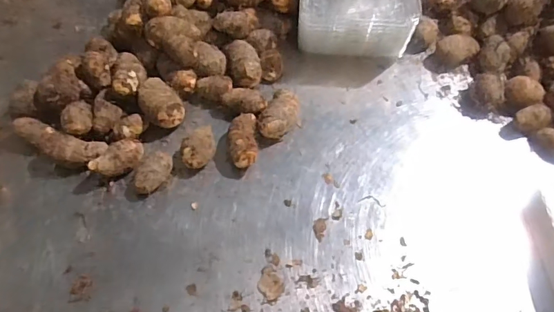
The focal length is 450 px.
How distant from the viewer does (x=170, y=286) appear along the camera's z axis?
538mm

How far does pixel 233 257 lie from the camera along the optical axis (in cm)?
55.8

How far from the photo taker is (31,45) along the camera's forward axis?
0.76 metres

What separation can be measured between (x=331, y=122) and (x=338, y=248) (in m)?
0.19

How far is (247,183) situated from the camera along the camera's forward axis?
2.011 feet

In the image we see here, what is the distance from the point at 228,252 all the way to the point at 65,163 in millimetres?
251

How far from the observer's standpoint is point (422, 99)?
2.244ft

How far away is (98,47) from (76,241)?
30.0 cm

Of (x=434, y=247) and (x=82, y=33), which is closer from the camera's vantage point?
(x=434, y=247)

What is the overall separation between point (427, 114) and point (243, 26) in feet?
1.02

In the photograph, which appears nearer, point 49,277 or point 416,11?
point 49,277

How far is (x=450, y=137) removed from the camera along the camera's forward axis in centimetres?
64.7

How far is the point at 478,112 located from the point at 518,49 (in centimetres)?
13.6

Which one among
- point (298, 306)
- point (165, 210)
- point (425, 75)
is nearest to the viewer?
point (298, 306)

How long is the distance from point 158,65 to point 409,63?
0.40m

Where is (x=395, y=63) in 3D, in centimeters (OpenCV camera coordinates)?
(19.2, -15.1, 72.4)

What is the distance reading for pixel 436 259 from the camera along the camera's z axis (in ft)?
1.82

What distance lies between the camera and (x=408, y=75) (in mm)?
706

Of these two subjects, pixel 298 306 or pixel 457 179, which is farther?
pixel 457 179

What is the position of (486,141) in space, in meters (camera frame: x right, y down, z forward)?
(0.300, -0.020, 0.639)

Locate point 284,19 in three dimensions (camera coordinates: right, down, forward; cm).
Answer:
(1.3, -22.1, 72.1)

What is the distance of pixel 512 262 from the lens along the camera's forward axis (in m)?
0.54

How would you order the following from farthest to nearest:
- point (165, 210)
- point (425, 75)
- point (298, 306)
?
point (425, 75) → point (165, 210) → point (298, 306)
